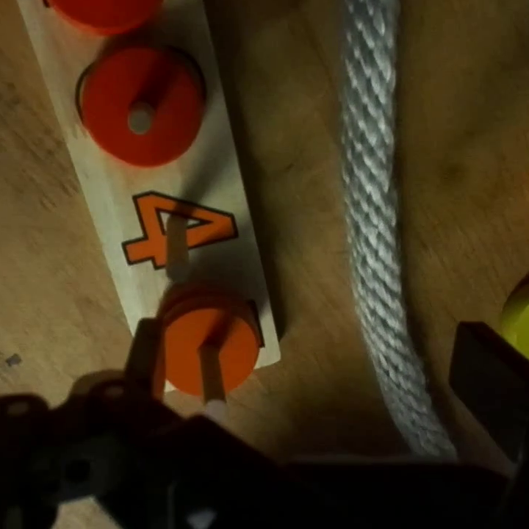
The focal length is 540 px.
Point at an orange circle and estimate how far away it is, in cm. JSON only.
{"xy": [139, 78], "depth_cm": 15.5}
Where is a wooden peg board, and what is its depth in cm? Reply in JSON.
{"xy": [198, 182], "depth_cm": 18.0}
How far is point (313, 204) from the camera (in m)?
0.20
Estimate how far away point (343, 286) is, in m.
0.21
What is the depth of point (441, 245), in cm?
21.1
